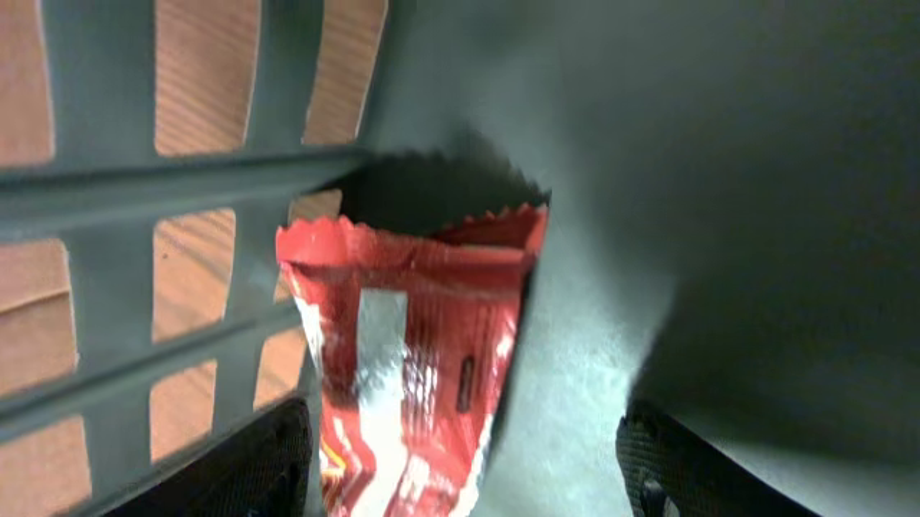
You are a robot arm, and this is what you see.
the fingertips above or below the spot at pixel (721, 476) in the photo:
Above.
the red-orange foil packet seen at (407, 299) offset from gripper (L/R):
Left 0.010 meters.
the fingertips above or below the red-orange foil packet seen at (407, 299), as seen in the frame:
Below.
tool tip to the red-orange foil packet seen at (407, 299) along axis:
0.009 meters.
